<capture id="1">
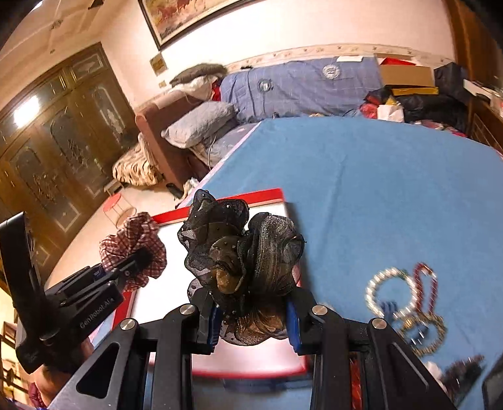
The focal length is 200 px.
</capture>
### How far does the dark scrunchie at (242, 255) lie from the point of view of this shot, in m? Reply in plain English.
Estimated at 0.095 m.

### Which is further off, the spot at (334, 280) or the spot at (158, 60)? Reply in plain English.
The spot at (158, 60).

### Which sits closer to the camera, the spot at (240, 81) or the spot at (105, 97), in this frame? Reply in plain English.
The spot at (240, 81) is nearer.

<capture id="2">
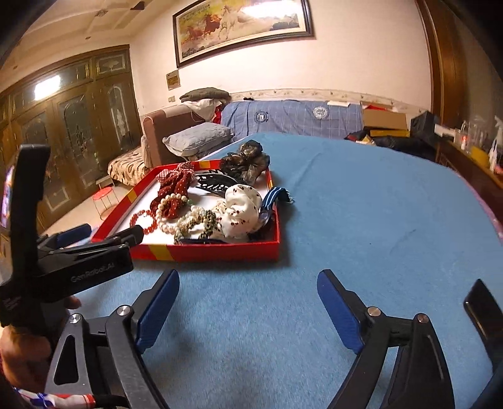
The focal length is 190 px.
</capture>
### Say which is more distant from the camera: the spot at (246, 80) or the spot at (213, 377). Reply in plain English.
I think the spot at (246, 80).

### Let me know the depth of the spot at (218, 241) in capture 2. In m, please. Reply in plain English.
The camera is 0.211 m from the spot at (218, 241) in capture 2.

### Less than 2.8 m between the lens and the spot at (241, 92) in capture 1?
Yes

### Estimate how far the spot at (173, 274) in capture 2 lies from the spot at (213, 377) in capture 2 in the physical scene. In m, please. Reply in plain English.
Looks like 0.096 m.

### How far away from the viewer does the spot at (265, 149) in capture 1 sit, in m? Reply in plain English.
It's about 0.493 m away.

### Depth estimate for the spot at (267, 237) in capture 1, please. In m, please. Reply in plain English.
Approximately 0.099 m.

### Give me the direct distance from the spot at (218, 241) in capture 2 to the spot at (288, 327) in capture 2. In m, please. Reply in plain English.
approx 0.117 m

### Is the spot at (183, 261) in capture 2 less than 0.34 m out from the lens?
Yes

